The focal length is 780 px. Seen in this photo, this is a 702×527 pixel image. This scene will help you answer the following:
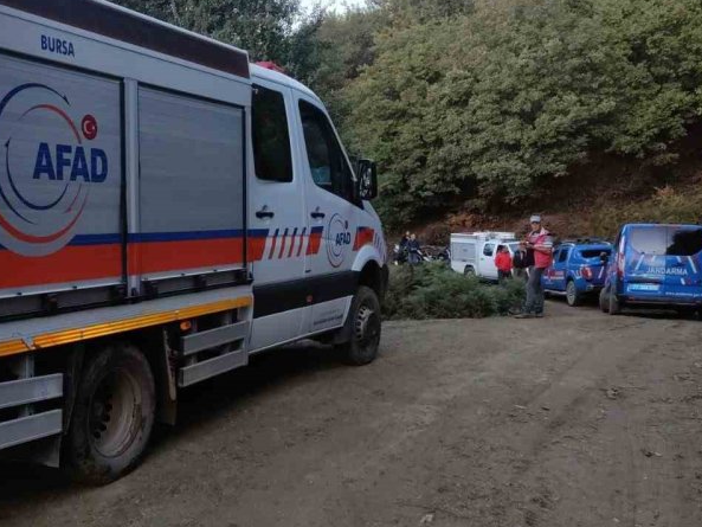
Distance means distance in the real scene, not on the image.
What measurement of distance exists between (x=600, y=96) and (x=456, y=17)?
11.1 metres

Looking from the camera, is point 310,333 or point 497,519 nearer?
point 497,519

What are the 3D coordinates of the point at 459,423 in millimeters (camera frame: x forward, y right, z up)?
(6443, 859, -1281)

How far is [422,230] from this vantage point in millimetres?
35041

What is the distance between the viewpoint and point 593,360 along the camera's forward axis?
971 cm

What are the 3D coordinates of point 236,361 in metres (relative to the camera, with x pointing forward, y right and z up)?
(6.14, -0.91, -0.78)

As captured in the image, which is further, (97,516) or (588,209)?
(588,209)

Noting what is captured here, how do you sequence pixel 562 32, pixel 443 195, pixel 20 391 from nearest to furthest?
pixel 20 391 < pixel 562 32 < pixel 443 195

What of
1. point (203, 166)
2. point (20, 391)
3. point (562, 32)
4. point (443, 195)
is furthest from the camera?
point (443, 195)

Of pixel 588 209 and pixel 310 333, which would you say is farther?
pixel 588 209

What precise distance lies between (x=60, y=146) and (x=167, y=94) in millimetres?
1103

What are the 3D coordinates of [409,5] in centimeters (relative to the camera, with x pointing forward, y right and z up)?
(4150, 301, 1363)

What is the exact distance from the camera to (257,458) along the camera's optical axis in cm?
539

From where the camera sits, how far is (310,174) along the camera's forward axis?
740 cm

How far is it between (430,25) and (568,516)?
3284cm

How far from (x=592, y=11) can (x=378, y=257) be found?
2440 centimetres

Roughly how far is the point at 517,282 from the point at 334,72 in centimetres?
604

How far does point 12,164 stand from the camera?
4.00 meters

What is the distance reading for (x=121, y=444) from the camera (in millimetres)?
4934

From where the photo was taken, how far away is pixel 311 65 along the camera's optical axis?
1565cm

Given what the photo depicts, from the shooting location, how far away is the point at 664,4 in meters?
28.3

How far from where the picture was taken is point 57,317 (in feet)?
14.0

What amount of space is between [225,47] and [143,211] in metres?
1.66
